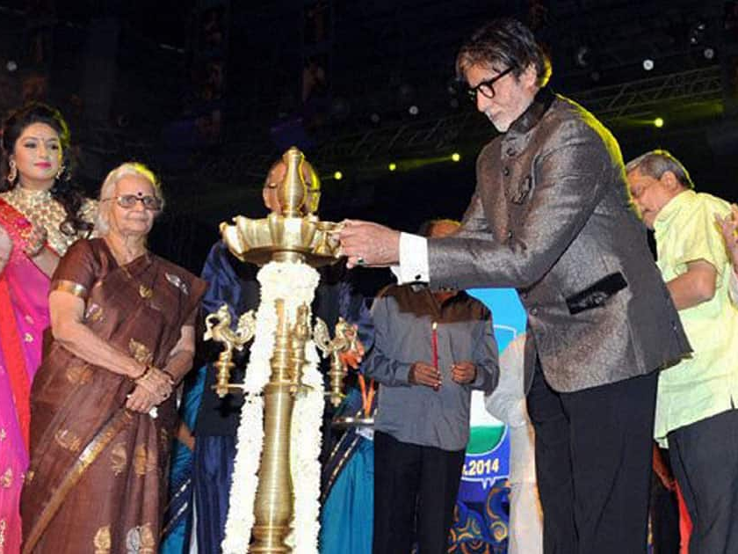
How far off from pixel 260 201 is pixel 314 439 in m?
10.5

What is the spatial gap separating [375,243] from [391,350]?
2.45 metres

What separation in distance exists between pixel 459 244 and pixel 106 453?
1645 millimetres

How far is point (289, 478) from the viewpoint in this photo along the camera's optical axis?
83.3 inches

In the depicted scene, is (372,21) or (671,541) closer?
(671,541)

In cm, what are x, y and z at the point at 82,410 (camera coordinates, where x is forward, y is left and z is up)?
(350, 95, -44)

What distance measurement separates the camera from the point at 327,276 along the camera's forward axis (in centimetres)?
407

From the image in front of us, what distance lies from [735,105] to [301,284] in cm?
736

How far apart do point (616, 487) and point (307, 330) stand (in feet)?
2.58

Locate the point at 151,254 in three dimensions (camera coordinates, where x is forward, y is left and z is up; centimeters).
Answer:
(387, 80, 8)

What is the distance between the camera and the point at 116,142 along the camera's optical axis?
11.6 m

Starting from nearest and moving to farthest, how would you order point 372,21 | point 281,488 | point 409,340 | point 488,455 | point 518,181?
point 281,488
point 518,181
point 409,340
point 488,455
point 372,21

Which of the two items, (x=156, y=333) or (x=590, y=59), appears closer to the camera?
(x=156, y=333)

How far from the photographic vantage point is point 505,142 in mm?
2683

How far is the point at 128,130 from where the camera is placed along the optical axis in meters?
11.8

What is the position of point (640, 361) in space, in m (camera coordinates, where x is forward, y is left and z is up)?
(2.35, -0.61, -0.19)

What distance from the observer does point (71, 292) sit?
3.56 metres

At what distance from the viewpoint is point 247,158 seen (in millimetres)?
11832

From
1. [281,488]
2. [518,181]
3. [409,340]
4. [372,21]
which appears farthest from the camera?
[372,21]

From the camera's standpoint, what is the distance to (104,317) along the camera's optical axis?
3609 mm

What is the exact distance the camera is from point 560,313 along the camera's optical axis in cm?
248

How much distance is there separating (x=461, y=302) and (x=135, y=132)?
25.7 feet

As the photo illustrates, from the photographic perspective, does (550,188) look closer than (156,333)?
Yes
